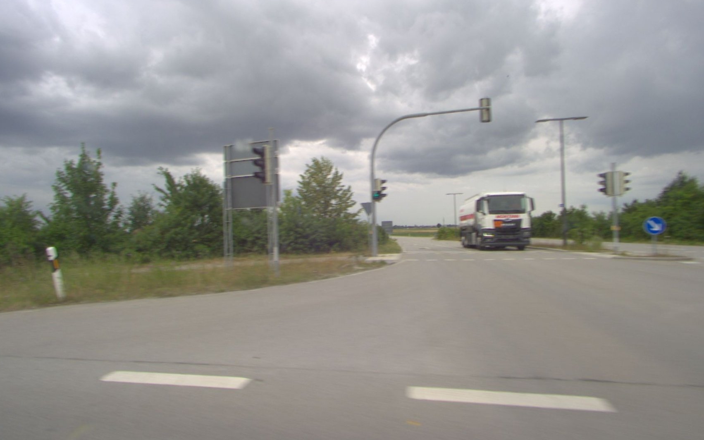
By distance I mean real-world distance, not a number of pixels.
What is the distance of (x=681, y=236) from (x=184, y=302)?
3266cm

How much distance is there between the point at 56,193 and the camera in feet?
57.9

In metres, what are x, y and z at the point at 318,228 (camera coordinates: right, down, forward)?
(-1.76, 0.43, 21.30)

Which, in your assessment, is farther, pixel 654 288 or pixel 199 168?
pixel 199 168

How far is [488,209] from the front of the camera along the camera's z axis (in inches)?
853

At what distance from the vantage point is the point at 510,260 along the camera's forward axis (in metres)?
15.0

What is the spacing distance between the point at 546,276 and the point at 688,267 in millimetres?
5007

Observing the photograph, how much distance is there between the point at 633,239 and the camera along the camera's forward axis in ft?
109

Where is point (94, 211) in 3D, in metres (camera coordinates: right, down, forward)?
(-11.72, -0.36, 18.20)

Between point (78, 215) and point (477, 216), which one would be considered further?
point (477, 216)

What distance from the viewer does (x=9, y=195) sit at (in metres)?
16.6

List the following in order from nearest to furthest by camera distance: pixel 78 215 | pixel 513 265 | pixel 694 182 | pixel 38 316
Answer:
1. pixel 38 316
2. pixel 513 265
3. pixel 78 215
4. pixel 694 182

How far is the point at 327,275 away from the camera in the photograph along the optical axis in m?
11.5

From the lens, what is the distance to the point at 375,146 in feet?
59.2

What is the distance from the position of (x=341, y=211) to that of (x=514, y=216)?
9389 mm

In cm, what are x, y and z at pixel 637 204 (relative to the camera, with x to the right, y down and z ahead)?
(2584, -131, 3750)

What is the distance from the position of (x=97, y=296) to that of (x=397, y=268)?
319 inches

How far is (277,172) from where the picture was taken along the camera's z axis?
12583mm

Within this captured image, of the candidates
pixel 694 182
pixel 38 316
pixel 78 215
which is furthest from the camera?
pixel 694 182

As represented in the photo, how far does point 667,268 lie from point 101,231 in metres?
21.0

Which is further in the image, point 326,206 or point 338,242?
point 326,206

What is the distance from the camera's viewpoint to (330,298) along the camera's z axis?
25.7ft

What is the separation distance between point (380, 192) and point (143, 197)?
38.9 ft
